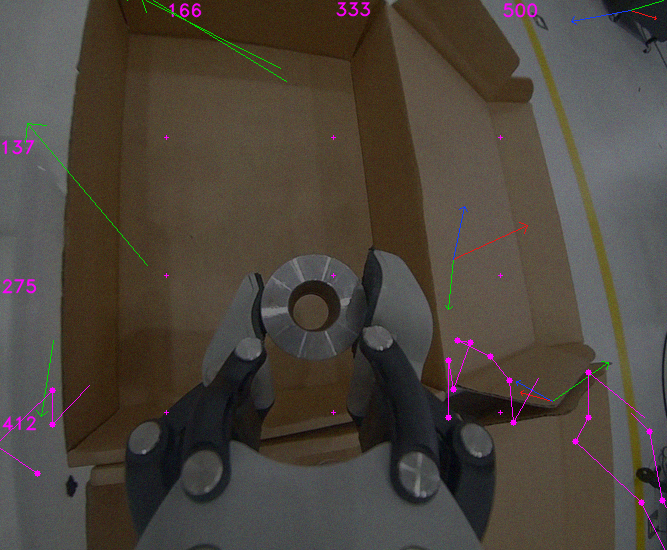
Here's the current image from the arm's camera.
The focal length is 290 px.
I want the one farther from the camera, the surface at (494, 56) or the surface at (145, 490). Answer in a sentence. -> It would be the surface at (494, 56).
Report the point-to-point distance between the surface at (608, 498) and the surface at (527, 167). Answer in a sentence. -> The distance is about 0.394 m.
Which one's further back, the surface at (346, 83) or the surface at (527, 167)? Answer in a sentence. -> The surface at (527, 167) is deeper.
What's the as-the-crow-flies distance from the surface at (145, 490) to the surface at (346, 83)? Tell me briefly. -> Straight line: 0.328 m.
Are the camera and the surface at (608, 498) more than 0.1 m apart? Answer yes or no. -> Yes
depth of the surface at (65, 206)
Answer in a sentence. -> The depth is 0.136 m.
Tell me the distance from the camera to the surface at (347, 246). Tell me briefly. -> Around 0.252 m.
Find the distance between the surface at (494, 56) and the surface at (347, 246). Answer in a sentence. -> My estimate is 0.273 m.
